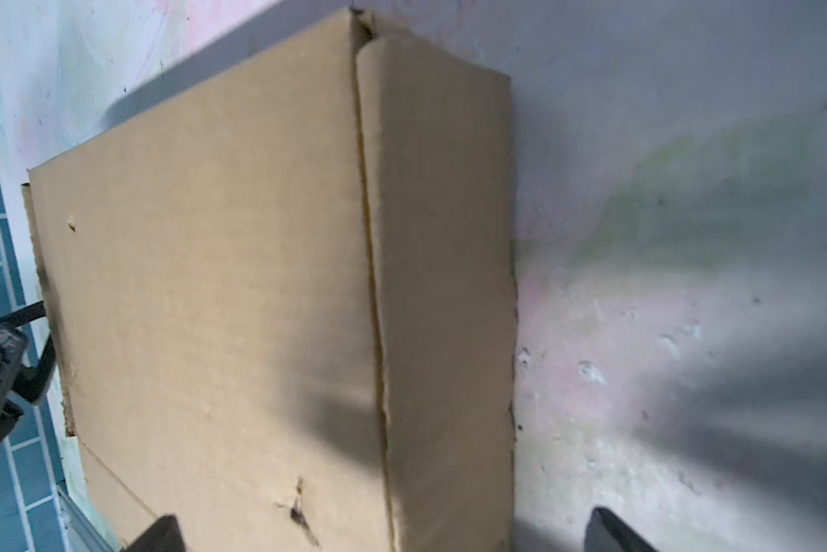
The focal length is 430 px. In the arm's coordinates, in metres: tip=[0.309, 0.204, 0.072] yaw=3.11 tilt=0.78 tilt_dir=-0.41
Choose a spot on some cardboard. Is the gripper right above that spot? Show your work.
Cardboard: pixel (273, 240)
Spot straight below the gripper: (377, 532)
Offset right in the image ≈ -0.032 m
Offset up in the image ≈ 0.059 m
Image right, in the arm's axes = (cos(yaw), sin(yaw)) = (cos(3.11), sin(3.11)) = (-1.000, 0.032)
Image up, in the arm's axes = (-sin(yaw), cos(yaw)) = (-0.032, -1.000)
Move = offset right * image right + offset up * image up = -0.032 * (-1.000, 0.032) + 0.059 * (-0.032, -1.000) = (0.030, -0.060) m
Goal = tip + move = (0.309, 0.204) + (0.030, -0.060) = (0.339, 0.144) m
Distance to move = sqrt(0.030^2 + (-0.060)^2) = 0.067 m
Lined up (within 0.02 m)? 0.067 >= 0.02, so no
